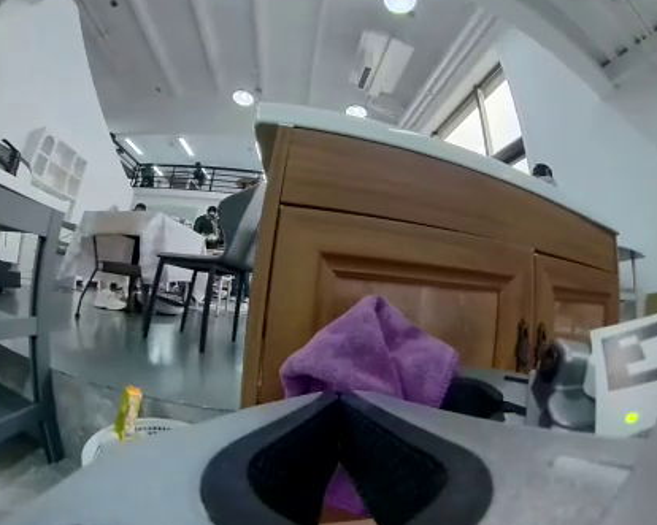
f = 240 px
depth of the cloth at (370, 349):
12 centimetres
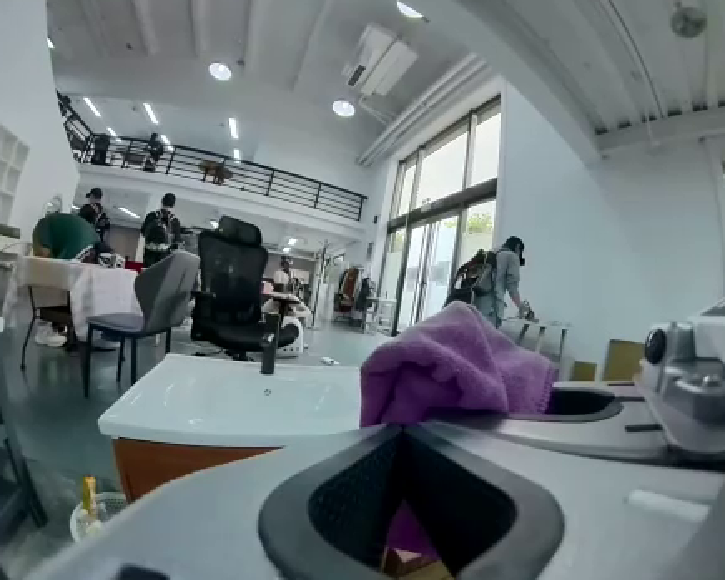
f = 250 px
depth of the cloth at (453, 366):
10 centimetres
